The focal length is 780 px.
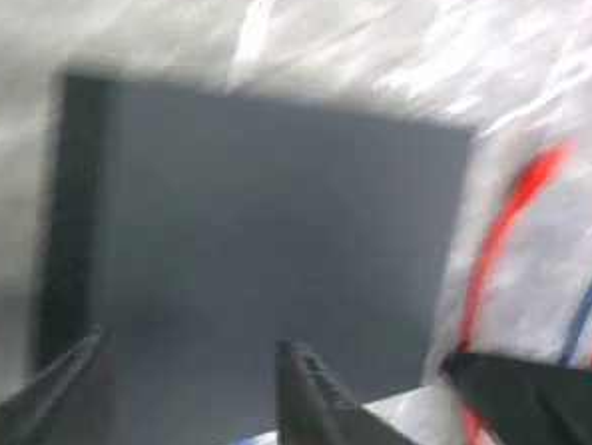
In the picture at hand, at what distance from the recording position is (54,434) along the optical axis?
93 mm

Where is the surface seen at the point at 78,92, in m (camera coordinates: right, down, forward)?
(-0.051, -0.030, 0.179)

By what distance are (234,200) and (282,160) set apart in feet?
0.064

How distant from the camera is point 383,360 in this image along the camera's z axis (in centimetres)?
27.3

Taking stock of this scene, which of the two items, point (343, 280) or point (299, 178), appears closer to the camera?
point (299, 178)

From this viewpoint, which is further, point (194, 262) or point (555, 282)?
point (555, 282)

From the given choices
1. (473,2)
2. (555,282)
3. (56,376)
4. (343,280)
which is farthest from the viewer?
(555,282)

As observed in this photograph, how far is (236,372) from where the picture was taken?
217 millimetres

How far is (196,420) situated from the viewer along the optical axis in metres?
0.209

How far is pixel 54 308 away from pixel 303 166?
0.079 m

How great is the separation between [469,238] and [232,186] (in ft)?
0.593

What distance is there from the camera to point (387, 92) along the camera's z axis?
0.937ft

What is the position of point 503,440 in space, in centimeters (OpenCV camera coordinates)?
(7.4, 7.8, 28.3)

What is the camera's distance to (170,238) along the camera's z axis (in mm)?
189

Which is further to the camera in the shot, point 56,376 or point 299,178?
point 299,178

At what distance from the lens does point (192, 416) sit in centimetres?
20.8

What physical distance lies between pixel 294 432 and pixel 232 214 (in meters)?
0.101

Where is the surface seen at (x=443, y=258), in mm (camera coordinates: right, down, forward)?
(53, 13, 288)

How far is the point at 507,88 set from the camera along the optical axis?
1.146 ft

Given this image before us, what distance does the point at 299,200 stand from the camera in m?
0.222

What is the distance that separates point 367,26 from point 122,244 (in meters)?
0.131

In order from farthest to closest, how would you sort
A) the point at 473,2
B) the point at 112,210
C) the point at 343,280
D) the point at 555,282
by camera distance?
the point at 555,282 → the point at 473,2 → the point at 343,280 → the point at 112,210

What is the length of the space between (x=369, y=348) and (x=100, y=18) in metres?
0.139
